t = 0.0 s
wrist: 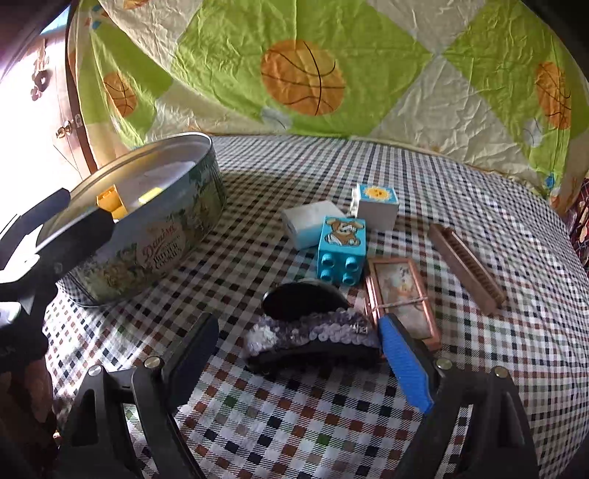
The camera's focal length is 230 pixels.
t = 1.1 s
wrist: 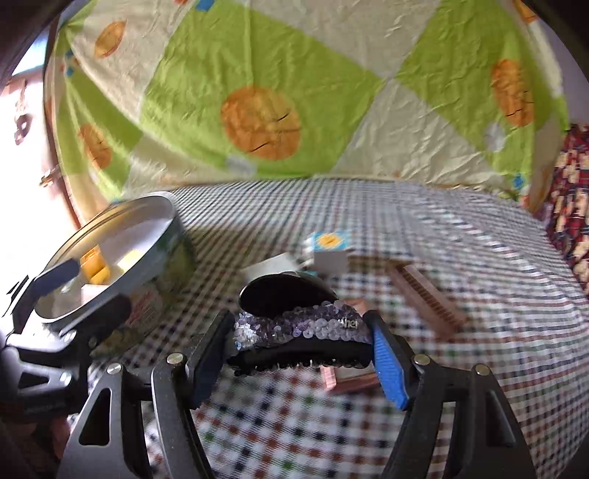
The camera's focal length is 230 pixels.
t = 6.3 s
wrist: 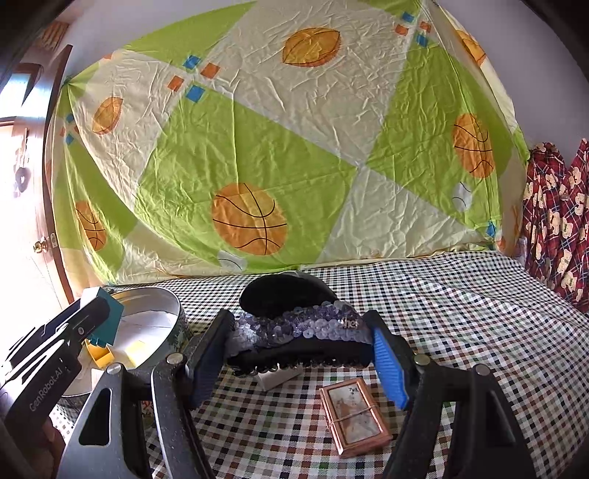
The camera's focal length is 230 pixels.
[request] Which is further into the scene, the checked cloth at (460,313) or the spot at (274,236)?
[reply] The spot at (274,236).
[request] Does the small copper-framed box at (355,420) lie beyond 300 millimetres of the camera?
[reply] No.
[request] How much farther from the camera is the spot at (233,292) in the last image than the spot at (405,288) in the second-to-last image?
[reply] 249 millimetres.
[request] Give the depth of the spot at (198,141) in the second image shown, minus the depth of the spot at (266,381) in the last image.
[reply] 215 millimetres.
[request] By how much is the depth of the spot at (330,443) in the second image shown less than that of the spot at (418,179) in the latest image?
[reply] 308 millimetres.
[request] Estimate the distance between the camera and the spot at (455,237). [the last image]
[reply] 434 millimetres.
